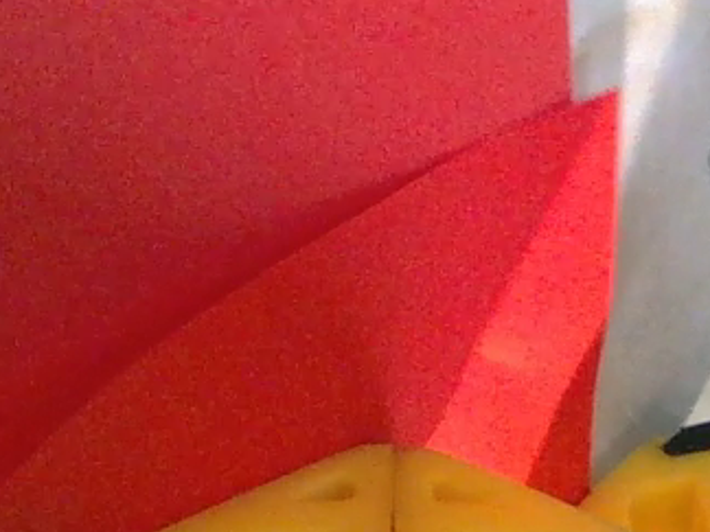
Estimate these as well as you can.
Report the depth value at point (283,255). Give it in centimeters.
7.8 cm
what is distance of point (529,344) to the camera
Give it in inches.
4.3 in
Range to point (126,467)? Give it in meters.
0.073 m
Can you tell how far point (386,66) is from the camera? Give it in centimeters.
7.9 cm
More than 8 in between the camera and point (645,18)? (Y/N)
N
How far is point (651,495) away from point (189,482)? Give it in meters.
0.076 m
